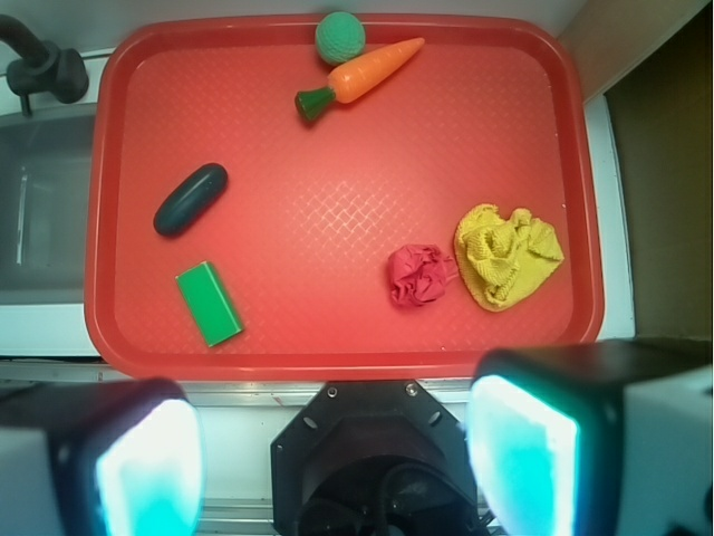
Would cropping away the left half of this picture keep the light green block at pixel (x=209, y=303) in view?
No
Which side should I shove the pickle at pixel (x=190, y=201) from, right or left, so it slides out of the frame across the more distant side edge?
Left
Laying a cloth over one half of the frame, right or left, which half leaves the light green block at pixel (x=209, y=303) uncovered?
Right
